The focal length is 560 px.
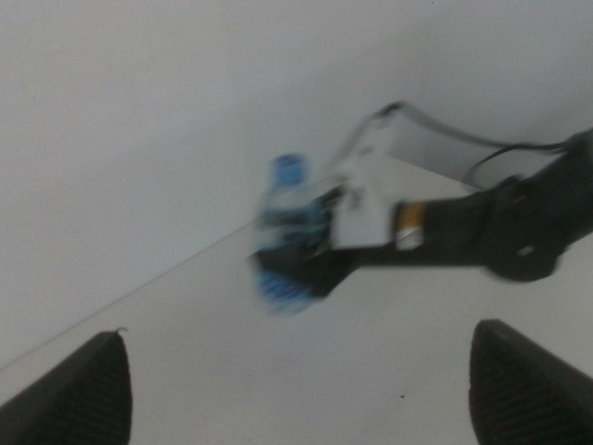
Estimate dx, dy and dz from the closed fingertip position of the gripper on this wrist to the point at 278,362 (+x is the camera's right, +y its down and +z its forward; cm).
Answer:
(-2.0, 11.9, 47.8)

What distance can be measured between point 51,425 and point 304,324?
1.844 ft

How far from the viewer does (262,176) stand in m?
0.804

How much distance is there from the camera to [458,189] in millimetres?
802

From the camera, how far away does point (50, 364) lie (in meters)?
0.631

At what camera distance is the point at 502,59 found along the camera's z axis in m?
0.860

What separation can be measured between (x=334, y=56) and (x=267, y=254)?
1.355 ft

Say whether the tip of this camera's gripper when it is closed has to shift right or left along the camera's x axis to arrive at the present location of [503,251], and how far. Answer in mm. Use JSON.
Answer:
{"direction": "right", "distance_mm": 146}

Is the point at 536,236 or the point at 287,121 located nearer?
the point at 536,236

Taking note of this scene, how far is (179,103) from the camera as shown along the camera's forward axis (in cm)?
65.5

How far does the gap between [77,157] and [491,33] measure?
62.3cm

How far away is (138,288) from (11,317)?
0.516ft

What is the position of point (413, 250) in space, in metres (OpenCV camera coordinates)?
(0.092, 0.022, 0.443)

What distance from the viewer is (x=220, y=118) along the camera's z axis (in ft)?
2.320

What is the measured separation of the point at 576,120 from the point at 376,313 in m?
0.443

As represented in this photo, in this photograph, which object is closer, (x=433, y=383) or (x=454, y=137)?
(x=433, y=383)

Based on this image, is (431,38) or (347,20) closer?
(347,20)

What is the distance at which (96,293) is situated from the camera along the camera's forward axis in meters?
0.681

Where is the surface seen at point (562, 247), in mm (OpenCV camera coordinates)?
(180, 17, 386)

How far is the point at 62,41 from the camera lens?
52.9 cm

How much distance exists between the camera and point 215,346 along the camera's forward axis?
629 millimetres

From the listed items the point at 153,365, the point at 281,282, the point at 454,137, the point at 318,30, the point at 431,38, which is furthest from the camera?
the point at 454,137

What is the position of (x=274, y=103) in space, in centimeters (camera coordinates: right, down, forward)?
(-3.0, -16.3, 76.3)

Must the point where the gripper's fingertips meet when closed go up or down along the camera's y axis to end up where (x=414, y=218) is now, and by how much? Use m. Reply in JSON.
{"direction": "up", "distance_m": 0.034}

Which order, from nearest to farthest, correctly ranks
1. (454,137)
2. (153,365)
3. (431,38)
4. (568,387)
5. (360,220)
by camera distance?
(568,387) < (360,220) < (153,365) < (431,38) < (454,137)

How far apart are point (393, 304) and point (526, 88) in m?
0.434

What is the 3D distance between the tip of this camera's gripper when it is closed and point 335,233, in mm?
354
